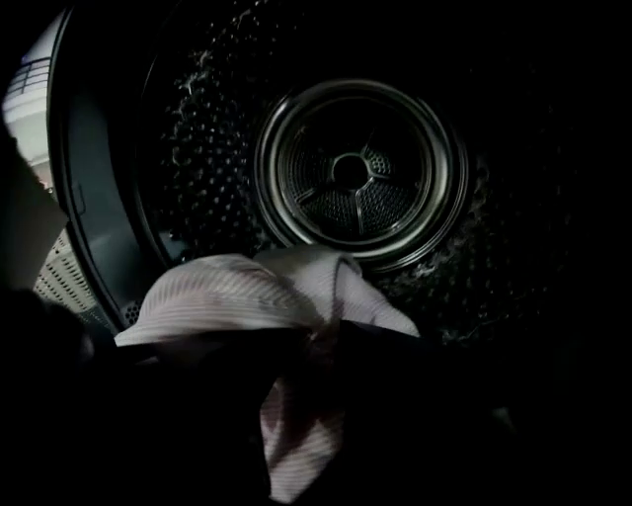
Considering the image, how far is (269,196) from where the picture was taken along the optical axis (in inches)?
15.34

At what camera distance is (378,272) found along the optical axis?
1.195 ft

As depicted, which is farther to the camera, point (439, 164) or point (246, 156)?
point (246, 156)

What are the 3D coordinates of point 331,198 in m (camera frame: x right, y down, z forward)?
(0.048, -0.127, 0.377)

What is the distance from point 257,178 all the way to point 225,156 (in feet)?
0.331

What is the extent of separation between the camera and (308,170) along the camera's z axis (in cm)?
36.4

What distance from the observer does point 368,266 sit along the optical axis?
1.222 ft

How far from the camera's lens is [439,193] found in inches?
11.05

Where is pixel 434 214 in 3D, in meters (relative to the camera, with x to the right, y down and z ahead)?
(0.296, -0.078, 0.299)

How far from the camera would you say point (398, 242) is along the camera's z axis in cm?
35.0

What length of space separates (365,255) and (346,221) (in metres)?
0.102

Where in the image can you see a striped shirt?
[217,296]

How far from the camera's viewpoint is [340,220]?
387 mm

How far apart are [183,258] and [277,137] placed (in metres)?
0.348

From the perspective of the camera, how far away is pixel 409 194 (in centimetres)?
31.9

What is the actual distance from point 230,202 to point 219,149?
0.412 feet

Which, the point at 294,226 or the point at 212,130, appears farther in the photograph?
the point at 294,226
